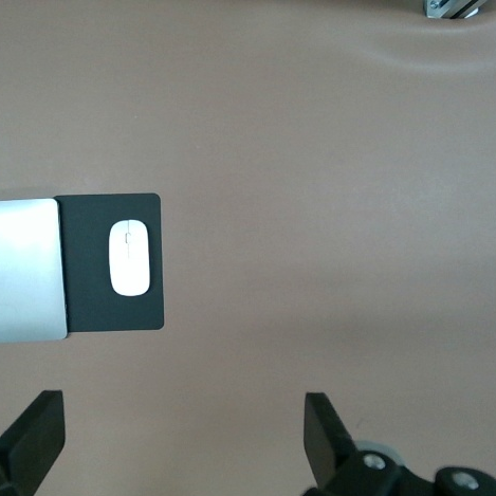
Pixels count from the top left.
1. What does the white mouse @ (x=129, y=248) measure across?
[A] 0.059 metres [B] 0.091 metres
A
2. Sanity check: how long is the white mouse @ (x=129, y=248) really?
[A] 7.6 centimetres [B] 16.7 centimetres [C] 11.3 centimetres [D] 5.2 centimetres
C
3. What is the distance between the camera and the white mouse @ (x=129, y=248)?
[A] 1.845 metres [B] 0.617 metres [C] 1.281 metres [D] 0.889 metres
B
